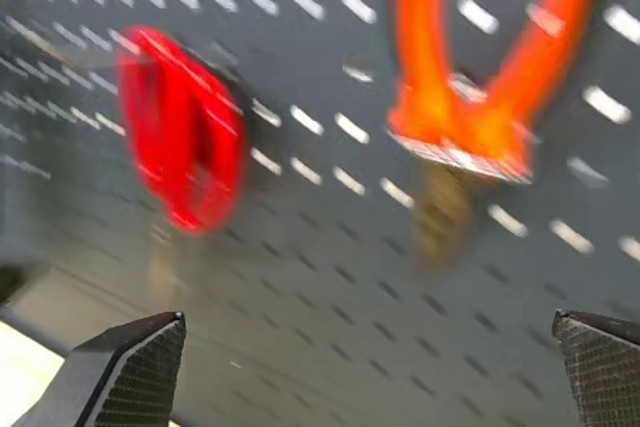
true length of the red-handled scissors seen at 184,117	10.0 centimetres
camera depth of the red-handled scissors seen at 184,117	25.9 centimetres
